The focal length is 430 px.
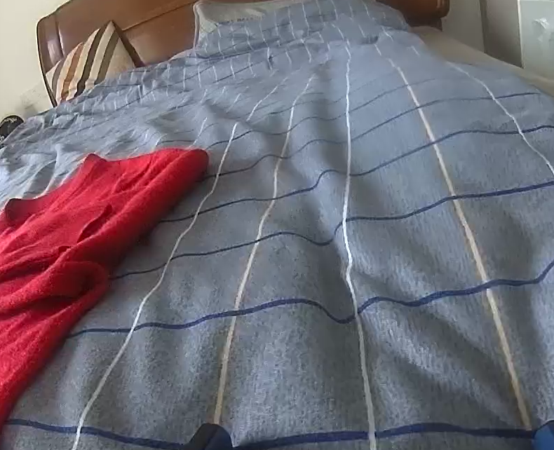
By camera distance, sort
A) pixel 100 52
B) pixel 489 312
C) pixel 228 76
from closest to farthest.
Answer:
pixel 489 312
pixel 228 76
pixel 100 52

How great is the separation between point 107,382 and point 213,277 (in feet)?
0.203

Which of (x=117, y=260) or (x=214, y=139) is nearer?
(x=117, y=260)

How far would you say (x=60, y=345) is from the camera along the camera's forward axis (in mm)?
168

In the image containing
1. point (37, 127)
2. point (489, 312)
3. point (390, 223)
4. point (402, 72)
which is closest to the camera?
point (489, 312)

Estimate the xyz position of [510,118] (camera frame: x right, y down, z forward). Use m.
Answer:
(0.124, -0.065, 0.209)

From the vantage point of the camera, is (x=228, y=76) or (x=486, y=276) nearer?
(x=486, y=276)

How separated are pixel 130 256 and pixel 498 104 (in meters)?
0.225

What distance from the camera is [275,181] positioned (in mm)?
251

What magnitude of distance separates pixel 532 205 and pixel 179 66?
1.291 metres

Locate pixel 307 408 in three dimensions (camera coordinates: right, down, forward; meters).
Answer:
(0.007, 0.047, 0.104)

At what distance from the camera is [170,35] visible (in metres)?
1.640

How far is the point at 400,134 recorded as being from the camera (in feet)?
0.765

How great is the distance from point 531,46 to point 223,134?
131.7 cm

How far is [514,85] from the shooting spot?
0.251 meters

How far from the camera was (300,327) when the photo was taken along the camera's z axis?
0.131 m

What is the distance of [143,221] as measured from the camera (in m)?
0.244

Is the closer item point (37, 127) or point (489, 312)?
point (489, 312)

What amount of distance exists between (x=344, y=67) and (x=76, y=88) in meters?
1.548

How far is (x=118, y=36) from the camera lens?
1.685 m

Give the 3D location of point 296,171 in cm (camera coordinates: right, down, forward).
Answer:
(1.1, -3.1, 25.3)

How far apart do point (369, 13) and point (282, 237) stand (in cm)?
123.8

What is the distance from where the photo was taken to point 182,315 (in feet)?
0.528
